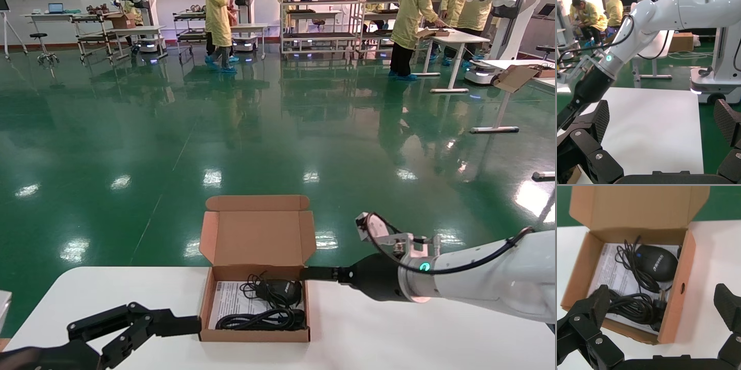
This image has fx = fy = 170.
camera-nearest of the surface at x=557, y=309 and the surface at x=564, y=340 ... The surface at x=564, y=340.
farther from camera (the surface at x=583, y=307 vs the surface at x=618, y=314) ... The surface at x=618, y=314.
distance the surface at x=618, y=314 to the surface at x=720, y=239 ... 22.0 cm.
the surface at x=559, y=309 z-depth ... 42.2 cm.
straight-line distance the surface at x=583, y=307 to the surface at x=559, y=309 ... 36.2 cm.
